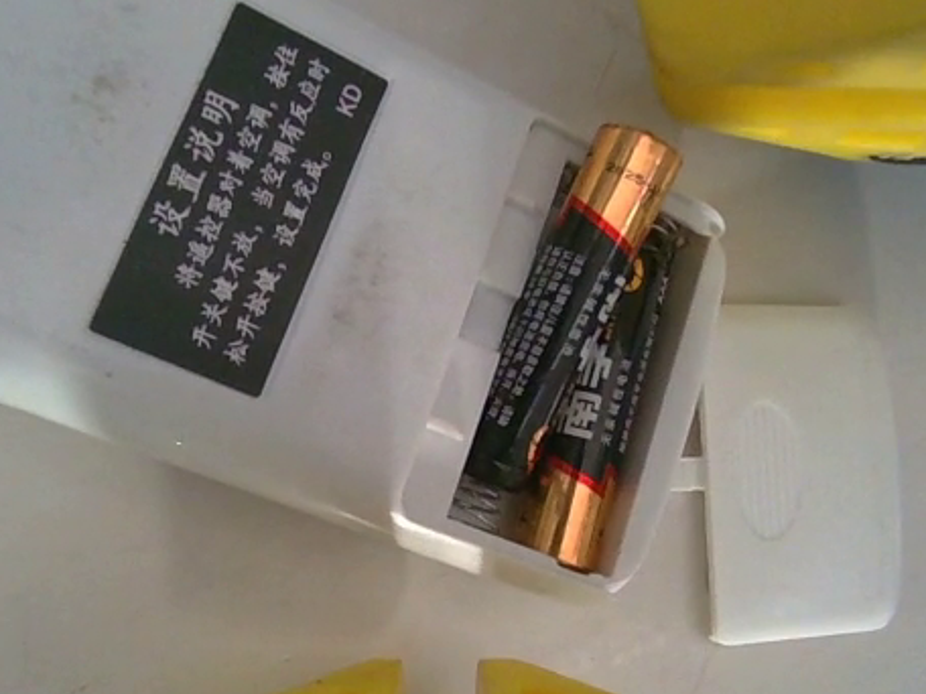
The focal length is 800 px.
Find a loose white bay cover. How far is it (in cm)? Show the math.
Pixel: (803, 475)
Edges: (789, 305), (807, 638)
Apparent span = sqrt((807 - 789)^2 + (638 - 305)^2) = 333 px
Actual span: about 4.8 cm
Distance from the camera = focal length * actual span / apparent span = 800 * 4.8 / 333 = 11.5 cm
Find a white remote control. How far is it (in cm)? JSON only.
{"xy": [43, 143], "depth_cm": 7.3}
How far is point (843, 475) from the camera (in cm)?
11.6
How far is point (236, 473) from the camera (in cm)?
7.7
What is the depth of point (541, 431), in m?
0.089
